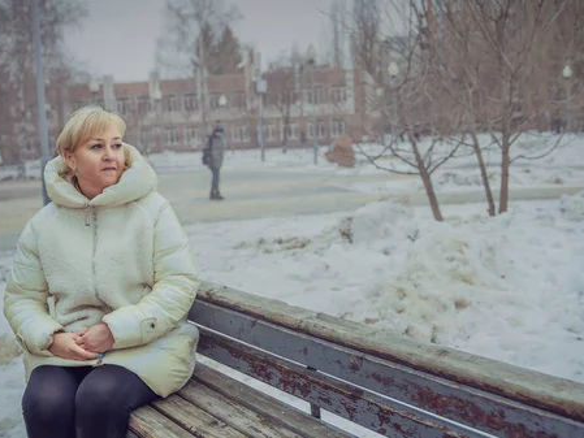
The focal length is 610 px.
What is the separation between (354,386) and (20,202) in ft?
51.7

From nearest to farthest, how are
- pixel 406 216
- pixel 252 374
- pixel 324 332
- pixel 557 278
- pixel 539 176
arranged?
1. pixel 324 332
2. pixel 252 374
3. pixel 557 278
4. pixel 406 216
5. pixel 539 176

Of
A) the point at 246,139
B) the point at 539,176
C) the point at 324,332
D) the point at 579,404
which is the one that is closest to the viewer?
the point at 579,404

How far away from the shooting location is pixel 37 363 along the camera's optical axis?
233 centimetres

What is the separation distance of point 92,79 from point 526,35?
25835 millimetres

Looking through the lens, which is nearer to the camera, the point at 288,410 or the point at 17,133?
the point at 288,410

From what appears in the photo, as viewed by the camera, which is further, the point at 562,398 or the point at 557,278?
the point at 557,278

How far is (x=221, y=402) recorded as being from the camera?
91.7 inches

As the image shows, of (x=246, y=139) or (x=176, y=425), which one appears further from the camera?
(x=246, y=139)

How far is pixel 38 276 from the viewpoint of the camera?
2399 millimetres

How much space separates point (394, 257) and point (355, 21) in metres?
3.33

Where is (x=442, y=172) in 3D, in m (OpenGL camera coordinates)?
(4.60, 1.43, -18.55)

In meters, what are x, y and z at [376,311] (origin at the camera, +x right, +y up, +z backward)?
(0.68, -0.74, -4.87)

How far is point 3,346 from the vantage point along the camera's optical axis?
182 inches

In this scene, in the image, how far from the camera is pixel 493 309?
4.93 meters

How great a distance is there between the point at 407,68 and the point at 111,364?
6250mm

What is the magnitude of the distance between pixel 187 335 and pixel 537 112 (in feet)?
21.7

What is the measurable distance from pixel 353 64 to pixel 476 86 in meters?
1.97

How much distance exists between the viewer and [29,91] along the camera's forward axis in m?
33.4

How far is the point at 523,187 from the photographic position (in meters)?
14.1

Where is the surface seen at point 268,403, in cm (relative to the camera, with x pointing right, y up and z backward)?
(-9, -70, -229)

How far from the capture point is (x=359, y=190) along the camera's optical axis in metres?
15.5

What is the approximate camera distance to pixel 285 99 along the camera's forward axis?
178 feet
